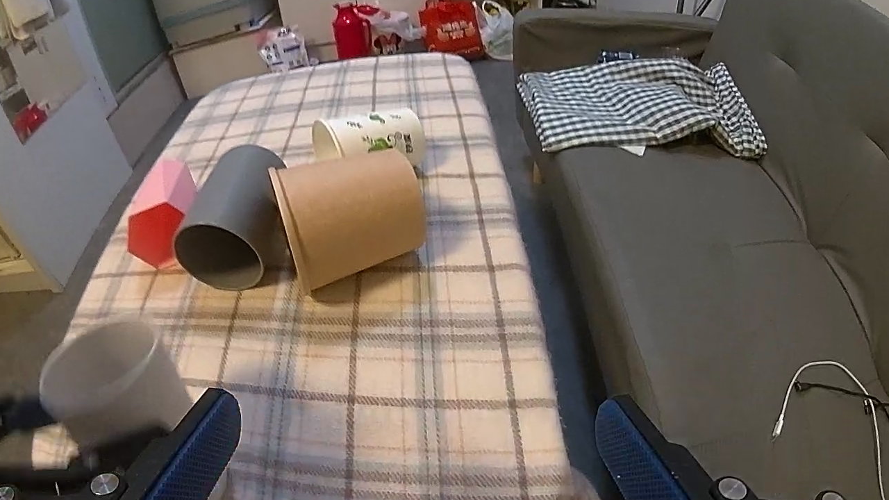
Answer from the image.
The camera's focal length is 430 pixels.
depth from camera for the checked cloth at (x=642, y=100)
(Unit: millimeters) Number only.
739
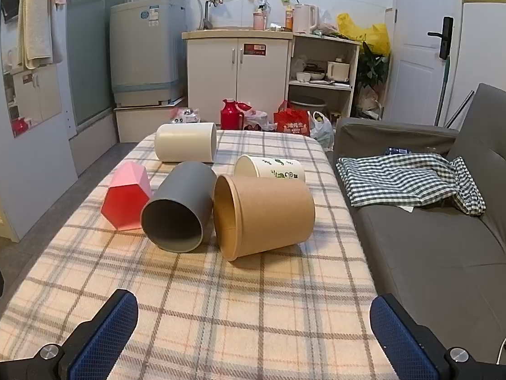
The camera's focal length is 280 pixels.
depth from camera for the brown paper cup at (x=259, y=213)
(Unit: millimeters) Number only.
257
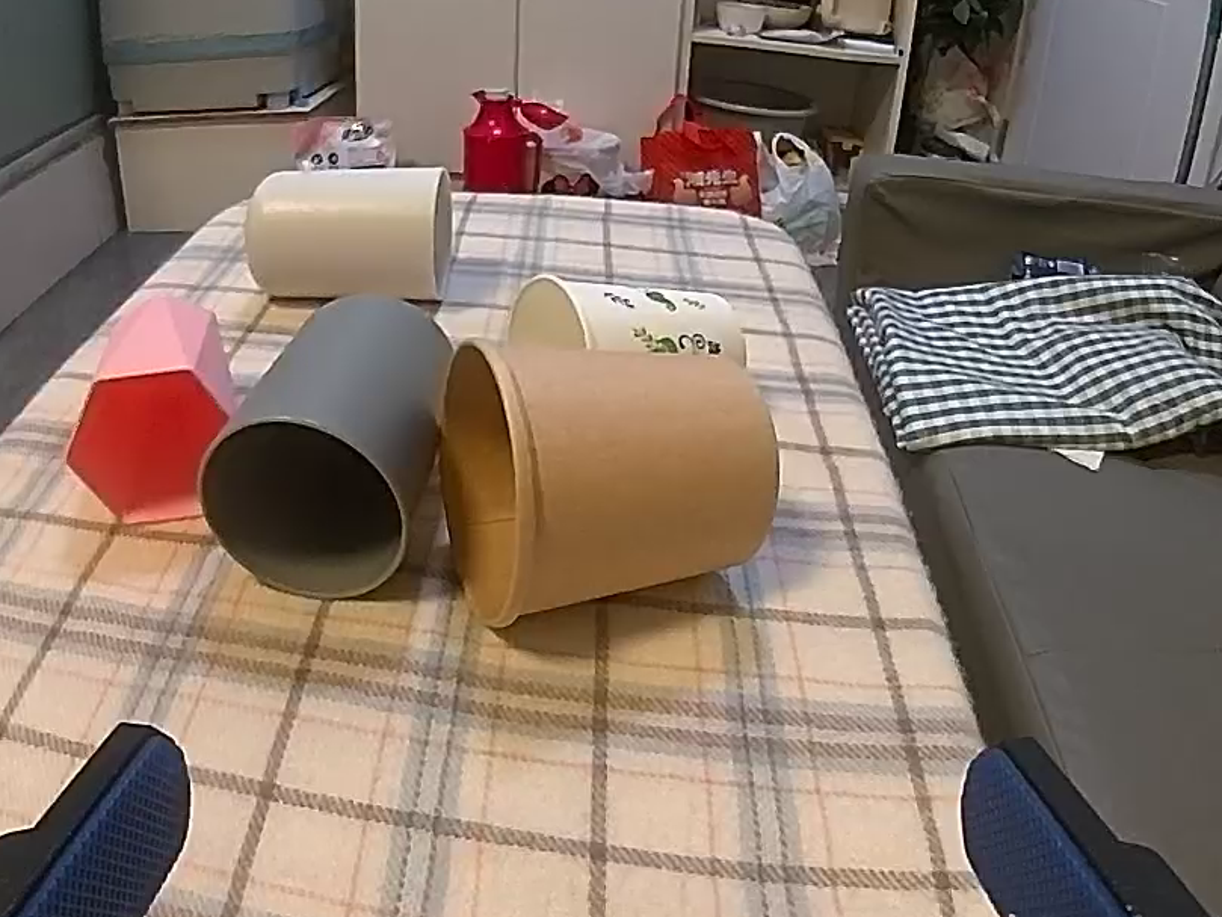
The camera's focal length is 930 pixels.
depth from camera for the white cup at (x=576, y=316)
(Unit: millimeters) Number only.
340
